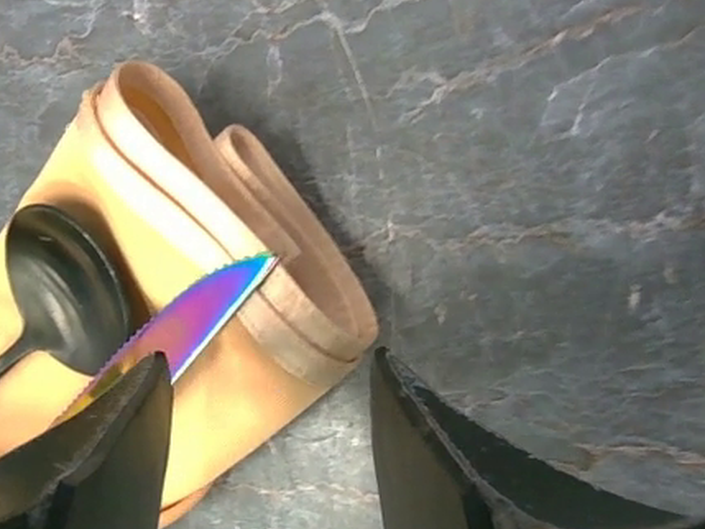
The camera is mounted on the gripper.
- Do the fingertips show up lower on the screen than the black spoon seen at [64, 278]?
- yes
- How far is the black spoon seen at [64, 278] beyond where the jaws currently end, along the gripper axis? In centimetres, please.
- 3.4 cm
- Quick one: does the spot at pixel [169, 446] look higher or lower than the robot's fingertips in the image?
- lower
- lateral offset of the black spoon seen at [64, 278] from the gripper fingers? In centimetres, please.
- left 5.2 cm
